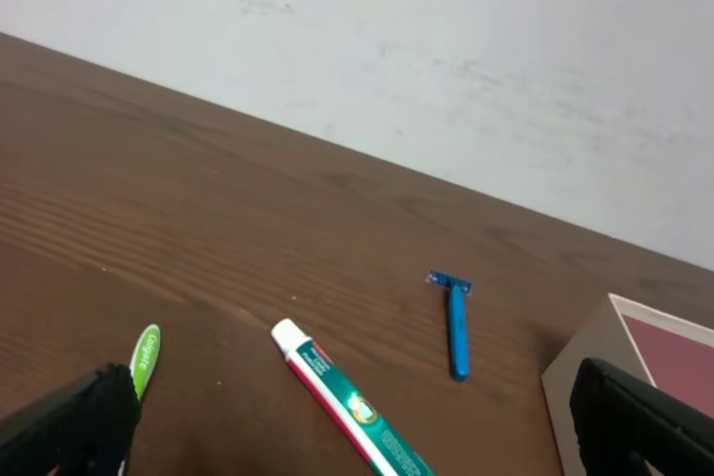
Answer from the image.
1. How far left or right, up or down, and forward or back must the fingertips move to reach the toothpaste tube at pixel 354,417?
0.7 centimetres to the right, 14.3 centimetres down and 11.6 centimetres forward to get there.
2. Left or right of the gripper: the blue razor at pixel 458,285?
Right, I think.
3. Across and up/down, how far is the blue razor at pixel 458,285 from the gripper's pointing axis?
In the gripper's own frame, pointing the fingers straight at the blue razor at pixel 458,285 calls for a shift of 10.0 centimetres to the right and 15.5 centimetres down.
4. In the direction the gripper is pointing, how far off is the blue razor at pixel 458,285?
The blue razor at pixel 458,285 is 26.8 centimetres ahead.
